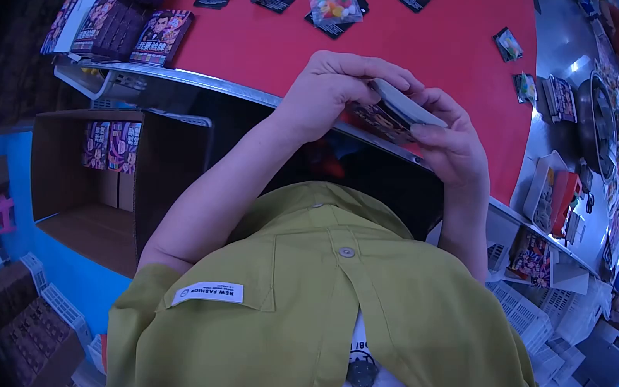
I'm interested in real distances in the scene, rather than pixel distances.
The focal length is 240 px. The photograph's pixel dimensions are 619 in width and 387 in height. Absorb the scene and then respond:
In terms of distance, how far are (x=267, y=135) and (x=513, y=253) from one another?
1.108 metres

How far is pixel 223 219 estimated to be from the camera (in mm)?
231

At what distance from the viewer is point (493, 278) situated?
0.664 metres

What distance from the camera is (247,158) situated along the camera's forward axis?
8.56 inches

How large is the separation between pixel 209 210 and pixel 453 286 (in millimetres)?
238

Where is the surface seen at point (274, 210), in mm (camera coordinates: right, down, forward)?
(-43, 21, 295)

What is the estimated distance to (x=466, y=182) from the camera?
0.224m

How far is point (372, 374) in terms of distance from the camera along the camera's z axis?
0.123 meters

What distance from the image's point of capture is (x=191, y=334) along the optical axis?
12.3 cm

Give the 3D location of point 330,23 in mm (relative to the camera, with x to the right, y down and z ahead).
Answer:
(24, -239, 273)

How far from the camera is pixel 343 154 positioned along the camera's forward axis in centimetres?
85.9

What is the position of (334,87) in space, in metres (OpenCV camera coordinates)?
(0.019, -0.086, 0.178)

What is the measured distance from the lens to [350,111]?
29.7 centimetres

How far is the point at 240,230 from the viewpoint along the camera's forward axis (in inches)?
11.31
